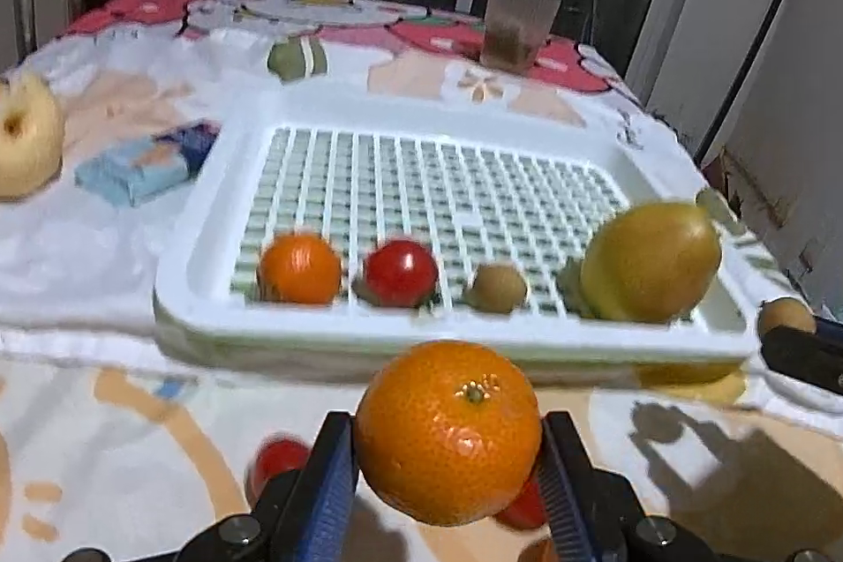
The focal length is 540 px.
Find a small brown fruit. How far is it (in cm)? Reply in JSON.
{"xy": [499, 288], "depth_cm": 26.0}
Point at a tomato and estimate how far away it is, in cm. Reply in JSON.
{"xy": [399, 273], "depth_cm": 24.7}
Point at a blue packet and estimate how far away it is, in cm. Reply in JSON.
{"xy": [147, 165], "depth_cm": 29.6}
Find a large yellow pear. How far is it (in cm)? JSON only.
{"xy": [651, 259], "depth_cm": 25.1}
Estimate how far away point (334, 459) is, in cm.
9.4
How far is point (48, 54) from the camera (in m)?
0.46
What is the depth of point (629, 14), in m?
1.92
